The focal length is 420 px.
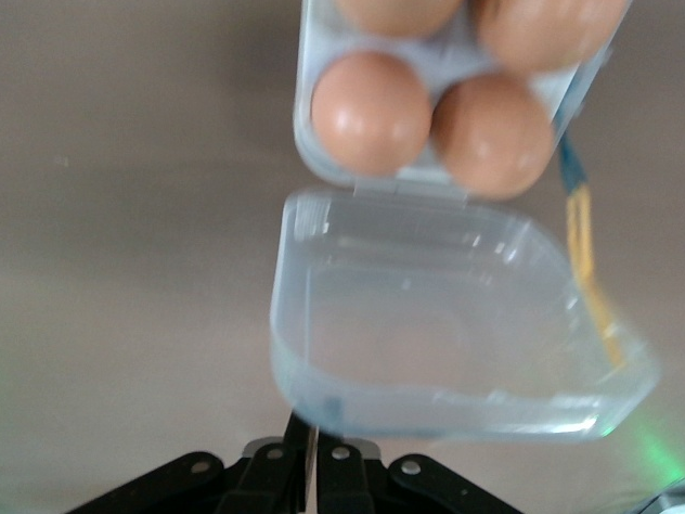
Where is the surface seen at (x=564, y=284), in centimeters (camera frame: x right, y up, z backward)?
(12.3, -1.5, -23.1)

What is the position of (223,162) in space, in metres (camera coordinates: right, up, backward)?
(-0.057, 0.046, -0.203)

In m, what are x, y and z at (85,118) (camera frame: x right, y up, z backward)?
(-0.114, 0.061, -0.186)

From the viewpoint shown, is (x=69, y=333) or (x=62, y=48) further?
(x=69, y=333)

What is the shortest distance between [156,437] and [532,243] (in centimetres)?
34.4

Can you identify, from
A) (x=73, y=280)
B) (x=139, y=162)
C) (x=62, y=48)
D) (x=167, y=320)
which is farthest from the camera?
(x=167, y=320)

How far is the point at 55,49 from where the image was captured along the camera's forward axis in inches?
6.63

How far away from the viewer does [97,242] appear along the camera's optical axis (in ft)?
0.752

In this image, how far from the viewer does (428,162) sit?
16.7 cm

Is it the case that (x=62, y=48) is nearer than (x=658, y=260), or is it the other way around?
(x=62, y=48)

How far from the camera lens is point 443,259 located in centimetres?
22.7

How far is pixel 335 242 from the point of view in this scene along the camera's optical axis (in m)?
0.216

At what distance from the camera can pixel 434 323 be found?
23.0 centimetres

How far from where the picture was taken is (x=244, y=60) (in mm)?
174

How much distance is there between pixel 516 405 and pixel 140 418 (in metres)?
0.312

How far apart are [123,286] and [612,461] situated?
1.683 feet

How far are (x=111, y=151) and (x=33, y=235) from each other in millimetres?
75

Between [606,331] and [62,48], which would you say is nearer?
[62,48]

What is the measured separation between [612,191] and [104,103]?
0.827ft

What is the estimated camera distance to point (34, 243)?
0.228 metres

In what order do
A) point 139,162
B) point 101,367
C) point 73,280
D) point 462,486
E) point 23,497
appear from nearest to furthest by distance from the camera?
point 462,486
point 139,162
point 73,280
point 101,367
point 23,497

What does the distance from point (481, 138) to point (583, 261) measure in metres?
0.140

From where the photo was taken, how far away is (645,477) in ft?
1.562
